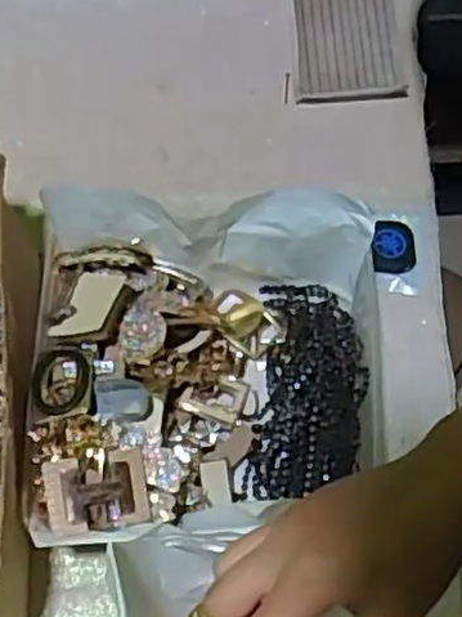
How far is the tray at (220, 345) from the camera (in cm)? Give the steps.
Edges: (119, 190), (119, 540)
Actual size ≈ 21.3 cm
Size in the image = 540 - 190 = 350 px
Focal length ≈ 820 px
Depth = focal length · actual size / size in the image = 820 · 21.3 / 350 = 49.9 cm
